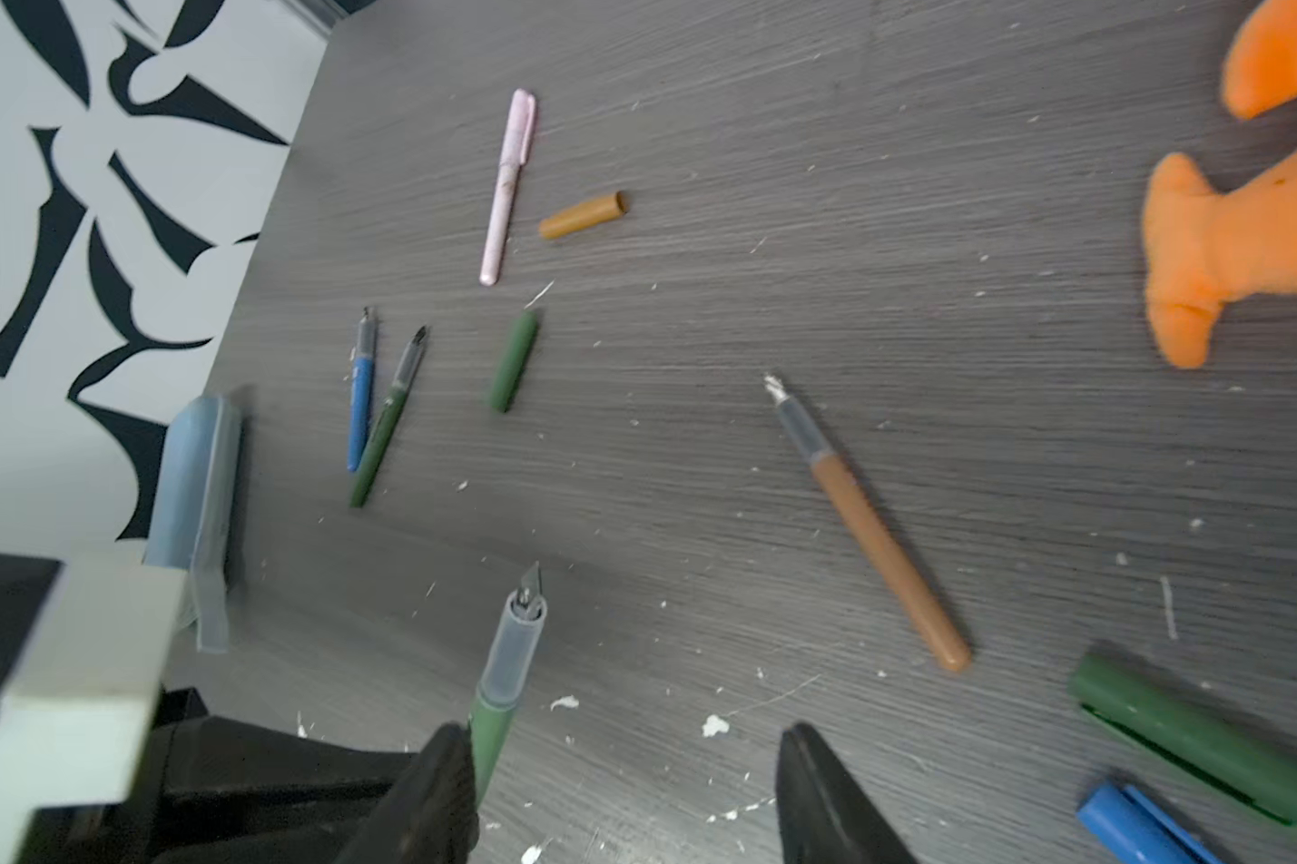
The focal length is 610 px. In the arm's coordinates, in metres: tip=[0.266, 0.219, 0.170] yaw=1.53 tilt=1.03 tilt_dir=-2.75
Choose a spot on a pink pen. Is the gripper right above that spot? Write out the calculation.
Pink pen: at (508, 182)
Spot straight below the gripper: (877, 720)
Error right in the image ~ -0.184 m
Error up in the image ~ 0.306 m
Image right, in the arm's axes = (cos(yaw), sin(yaw)) = (cos(1.53), sin(1.53)) = (0.041, 0.999)
Image up, in the arm's axes = (-sin(yaw), cos(yaw)) = (-0.999, 0.041)
Move = error right * image right + error up * image up = -0.184 * (0.041, 0.999) + 0.306 * (-0.999, 0.041) = (-0.313, -0.171) m
New position = tip + move = (0.266, 0.219) + (-0.313, -0.171) = (-0.047, 0.048) m
Distance to move = sqrt((-0.313)**2 + (-0.171)**2) = 0.357 m
Lined up (within 0.02 m)? 0.357 >= 0.02, so no
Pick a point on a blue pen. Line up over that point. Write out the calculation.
Blue pen: at (361, 392)
Spot straight below the gripper: (877, 720)
Error right in the image ~ -0.316 m
Error up in the image ~ 0.194 m
Image right, in the arm's axes = (cos(yaw), sin(yaw)) = (cos(1.53), sin(1.53)) = (0.041, 0.999)
Image up, in the arm's axes = (-sin(yaw), cos(yaw)) = (-0.999, 0.041)
Move = error right * image right + error up * image up = -0.316 * (0.041, 0.999) + 0.194 * (-0.999, 0.041) = (-0.207, -0.308) m
New position = tip + move = (0.266, 0.219) + (-0.207, -0.308) = (0.059, -0.089) m
Distance to move = sqrt((-0.207)**2 + (-0.308)**2) = 0.371 m
Lined up before the move (within 0.02 m)? 0.371 >= 0.02, so no
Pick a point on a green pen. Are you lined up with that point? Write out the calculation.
Green pen: at (508, 676)
Spot straight below the gripper: (877, 720)
Error right in the image ~ -0.057 m
Error up in the image ~ 0.012 m
Image right, in the arm's axes = (cos(yaw), sin(yaw)) = (cos(1.53), sin(1.53)) = (0.041, 0.999)
Image up, in the arm's axes = (-sin(yaw), cos(yaw)) = (-0.999, 0.041)
Move = error right * image right + error up * image up = -0.057 * (0.041, 0.999) + 0.012 * (-0.999, 0.041) = (-0.014, -0.056) m
New position = tip + move = (0.266, 0.219) + (-0.014, -0.056) = (0.252, 0.163) m
Distance to move = sqrt((-0.014)**2 + (-0.056)**2) = 0.058 m
Lined up (within 0.02 m)? 0.058 >= 0.02, so no
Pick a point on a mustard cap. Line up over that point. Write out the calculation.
Mustard cap: at (583, 214)
Spot straight below the gripper: (877, 720)
Error right in the image ~ -0.119 m
Error up in the image ~ 0.250 m
Image right, in the arm's axes = (cos(yaw), sin(yaw)) = (cos(1.53), sin(1.53)) = (0.041, 0.999)
Image up, in the arm's axes = (-sin(yaw), cos(yaw)) = (-0.999, 0.041)
Move = error right * image right + error up * image up = -0.119 * (0.041, 0.999) + 0.250 * (-0.999, 0.041) = (-0.255, -0.109) m
New position = tip + move = (0.266, 0.219) + (-0.255, -0.109) = (0.011, 0.110) m
Distance to move = sqrt((-0.255)**2 + (-0.109)**2) = 0.277 m
Lined up before the move (within 0.02 m)? 0.277 >= 0.02, so no
